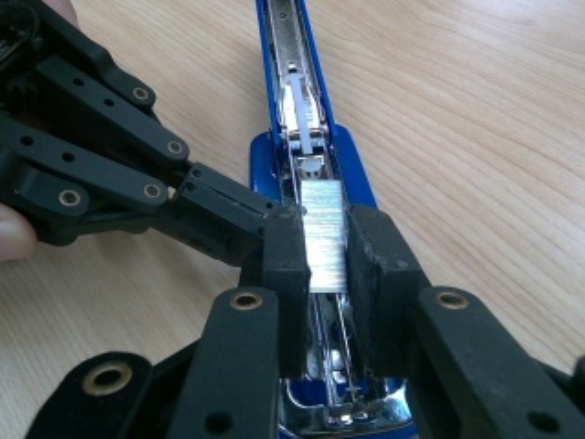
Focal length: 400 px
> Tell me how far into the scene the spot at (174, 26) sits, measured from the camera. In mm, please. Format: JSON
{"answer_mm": 261}
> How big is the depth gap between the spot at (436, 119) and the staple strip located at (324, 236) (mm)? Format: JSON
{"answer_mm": 109}
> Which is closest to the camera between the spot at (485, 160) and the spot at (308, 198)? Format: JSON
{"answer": "spot at (308, 198)"}
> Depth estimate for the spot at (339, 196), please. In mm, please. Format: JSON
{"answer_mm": 99}
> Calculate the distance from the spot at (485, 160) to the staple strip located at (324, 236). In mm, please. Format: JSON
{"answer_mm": 129}
